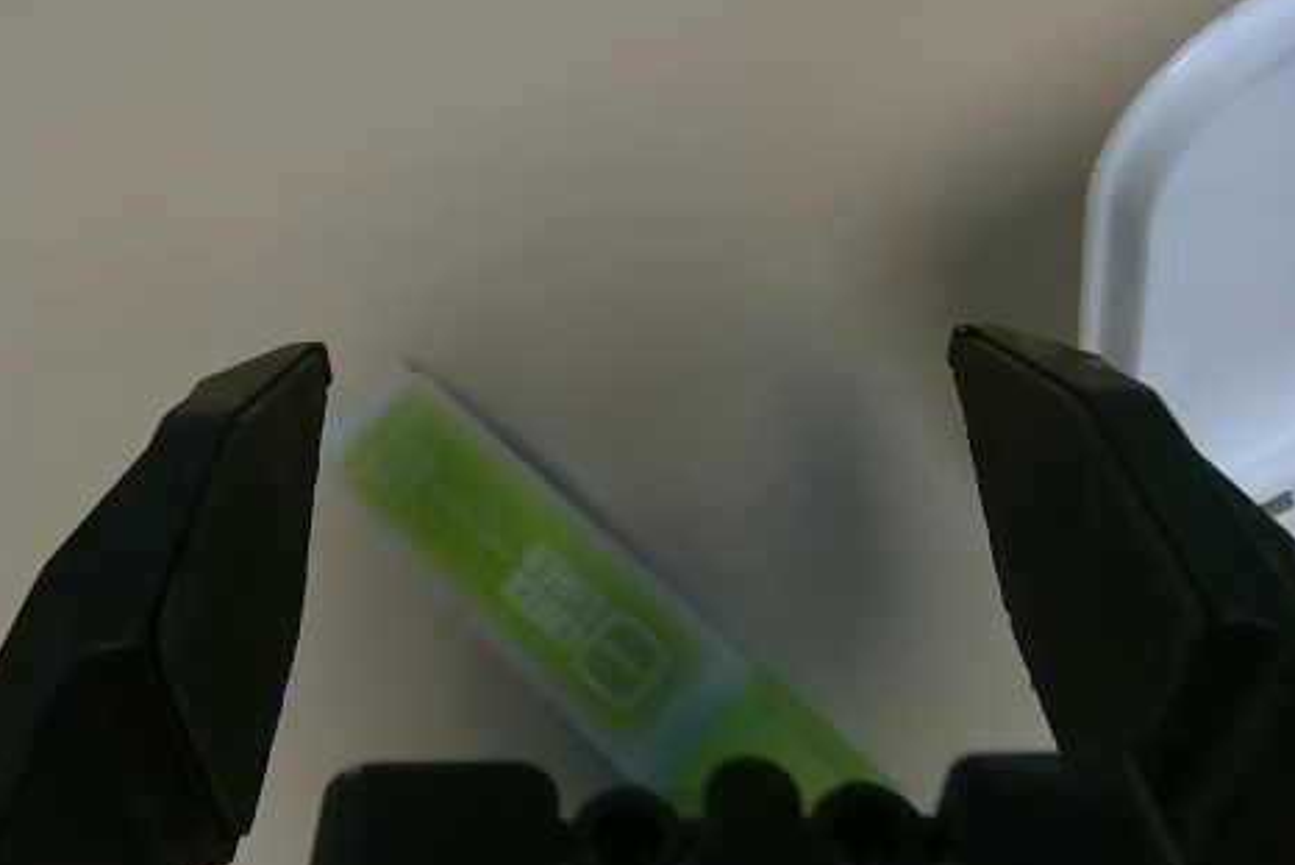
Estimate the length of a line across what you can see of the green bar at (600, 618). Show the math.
Actual size ≈ 2.5 cm
Endpoints: (540, 687), (646, 566)
Apparent size = √((646 − 540)² + (687 − 566)²) = 161 px
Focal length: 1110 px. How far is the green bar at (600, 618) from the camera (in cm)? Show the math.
Depth = focal length × actual size / apparent size = 1110 × 2.5 / 161 = 17.2 cm
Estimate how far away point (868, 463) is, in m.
0.182
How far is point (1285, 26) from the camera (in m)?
0.107
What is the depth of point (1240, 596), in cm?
7.6
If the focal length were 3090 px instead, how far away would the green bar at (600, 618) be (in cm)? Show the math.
Depth = focal length × actual size / apparent size = 3090 × 2.5 / 161 = 48.0 cm
